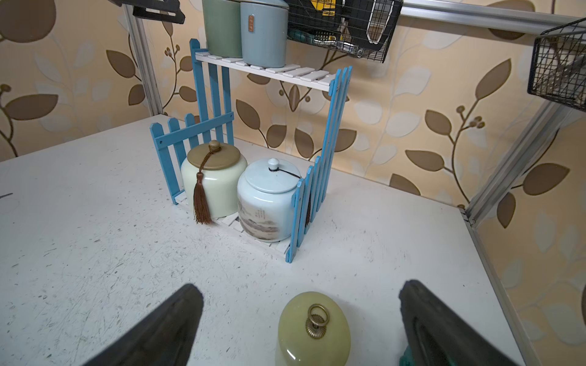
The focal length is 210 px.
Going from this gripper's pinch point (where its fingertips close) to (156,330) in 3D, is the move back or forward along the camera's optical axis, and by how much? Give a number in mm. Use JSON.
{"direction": "back", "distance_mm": 24}

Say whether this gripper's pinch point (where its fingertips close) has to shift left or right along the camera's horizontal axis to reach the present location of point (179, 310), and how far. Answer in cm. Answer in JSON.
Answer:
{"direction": "left", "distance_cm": 4.9}

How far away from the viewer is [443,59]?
0.48m

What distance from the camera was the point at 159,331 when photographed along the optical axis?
0.07 meters

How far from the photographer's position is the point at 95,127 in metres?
0.70

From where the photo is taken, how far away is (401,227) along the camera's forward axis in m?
0.49

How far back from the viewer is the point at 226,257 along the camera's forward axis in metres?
0.38

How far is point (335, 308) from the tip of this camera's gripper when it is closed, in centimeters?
17.6

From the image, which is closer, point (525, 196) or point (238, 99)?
point (525, 196)

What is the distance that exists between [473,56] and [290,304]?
1.975 ft

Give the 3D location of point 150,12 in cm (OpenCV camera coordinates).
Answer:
(-25.5, -26.7, 35.4)

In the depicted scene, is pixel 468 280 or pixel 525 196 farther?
pixel 525 196

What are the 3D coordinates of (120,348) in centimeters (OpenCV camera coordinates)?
(-5.3, 4.8, 6.2)

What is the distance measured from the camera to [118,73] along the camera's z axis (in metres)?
0.72

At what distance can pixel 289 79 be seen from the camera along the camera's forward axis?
33.7cm

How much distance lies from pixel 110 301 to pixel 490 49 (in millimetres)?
821

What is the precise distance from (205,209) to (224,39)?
0.955ft

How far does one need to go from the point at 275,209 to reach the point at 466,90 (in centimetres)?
52.5

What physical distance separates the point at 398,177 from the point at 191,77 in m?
0.78

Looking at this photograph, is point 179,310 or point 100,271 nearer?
point 179,310

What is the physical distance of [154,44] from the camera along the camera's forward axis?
73.5 cm

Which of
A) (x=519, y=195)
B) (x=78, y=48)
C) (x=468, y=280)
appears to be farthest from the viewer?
(x=78, y=48)

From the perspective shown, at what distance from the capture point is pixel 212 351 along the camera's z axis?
0.877 feet

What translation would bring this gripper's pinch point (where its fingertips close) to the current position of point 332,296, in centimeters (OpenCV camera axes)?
(5.8, 13.3, 24.9)

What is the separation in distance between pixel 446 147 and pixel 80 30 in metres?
1.09

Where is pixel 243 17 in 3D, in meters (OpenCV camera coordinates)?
(-0.086, -0.237, 0.322)

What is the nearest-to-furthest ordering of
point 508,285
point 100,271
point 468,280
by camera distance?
point 100,271 → point 468,280 → point 508,285
